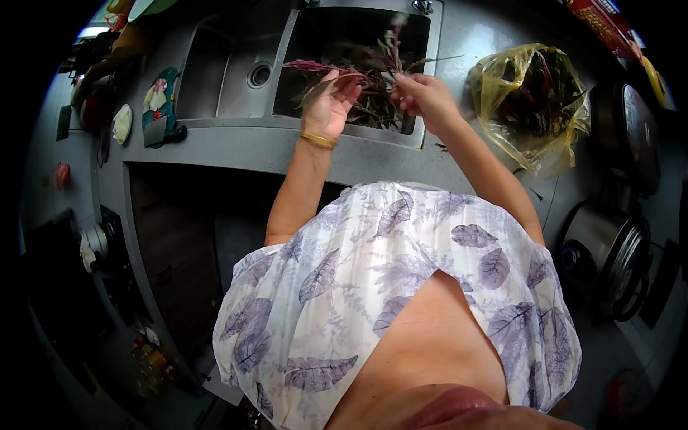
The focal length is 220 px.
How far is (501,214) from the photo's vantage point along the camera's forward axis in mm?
229

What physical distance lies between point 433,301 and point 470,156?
0.706 ft

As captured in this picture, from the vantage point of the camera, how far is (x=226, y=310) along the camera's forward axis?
181 millimetres

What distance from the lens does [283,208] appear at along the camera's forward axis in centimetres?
33.6

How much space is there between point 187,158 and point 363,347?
2.203ft

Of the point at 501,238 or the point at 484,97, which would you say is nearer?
the point at 501,238

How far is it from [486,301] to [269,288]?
0.194 metres

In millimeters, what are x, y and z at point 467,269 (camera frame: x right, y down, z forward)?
(92, 34, 172)

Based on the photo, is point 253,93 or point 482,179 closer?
point 482,179

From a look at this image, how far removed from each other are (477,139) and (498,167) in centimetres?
5.2

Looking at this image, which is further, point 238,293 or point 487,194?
point 487,194

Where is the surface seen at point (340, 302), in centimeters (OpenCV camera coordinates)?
(-1.4, 5.6, 16.6)

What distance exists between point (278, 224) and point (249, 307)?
19.1 centimetres

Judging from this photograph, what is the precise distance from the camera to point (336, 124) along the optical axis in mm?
299

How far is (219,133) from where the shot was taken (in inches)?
18.02

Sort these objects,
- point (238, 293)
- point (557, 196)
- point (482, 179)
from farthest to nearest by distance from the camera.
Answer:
point (557, 196) → point (482, 179) → point (238, 293)

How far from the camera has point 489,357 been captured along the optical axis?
12.5 cm

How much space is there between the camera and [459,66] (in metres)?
0.343

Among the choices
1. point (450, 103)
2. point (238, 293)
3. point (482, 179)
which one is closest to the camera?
point (238, 293)

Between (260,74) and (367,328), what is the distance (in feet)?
2.877

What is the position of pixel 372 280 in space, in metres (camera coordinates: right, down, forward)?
(0.010, 0.039, 0.171)

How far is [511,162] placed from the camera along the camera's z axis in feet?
1.289

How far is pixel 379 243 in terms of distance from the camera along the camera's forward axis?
199 mm
